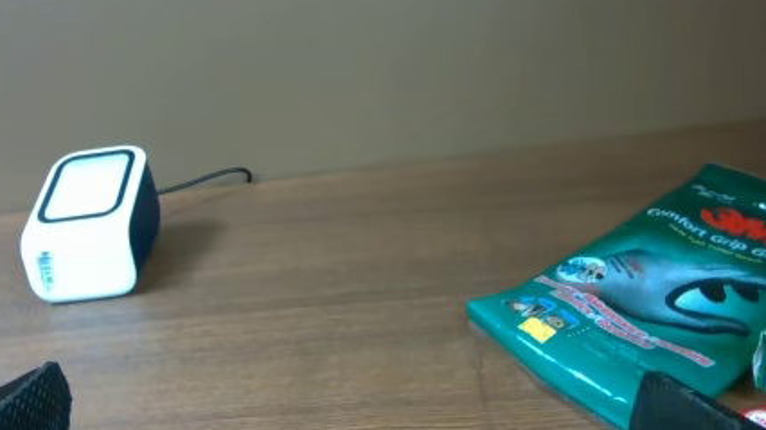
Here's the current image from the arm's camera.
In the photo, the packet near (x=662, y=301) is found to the right of the gripper.
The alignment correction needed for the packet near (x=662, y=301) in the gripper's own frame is 19.2 cm to the right and 14.5 cm down.
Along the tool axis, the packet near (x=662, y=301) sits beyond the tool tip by 22.7 cm.
